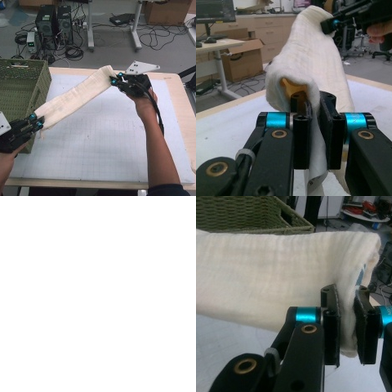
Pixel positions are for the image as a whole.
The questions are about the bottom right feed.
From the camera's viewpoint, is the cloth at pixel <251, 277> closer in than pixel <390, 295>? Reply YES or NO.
YES
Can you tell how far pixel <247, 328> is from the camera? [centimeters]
approximately 33.9 centimeters
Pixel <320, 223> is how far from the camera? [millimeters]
approximately 2418 millimeters
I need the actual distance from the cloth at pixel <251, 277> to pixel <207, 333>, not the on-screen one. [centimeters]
approximately 25.4 centimeters
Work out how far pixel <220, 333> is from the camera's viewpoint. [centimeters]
approximately 32.9 centimeters
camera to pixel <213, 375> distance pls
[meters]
approximately 0.278 meters
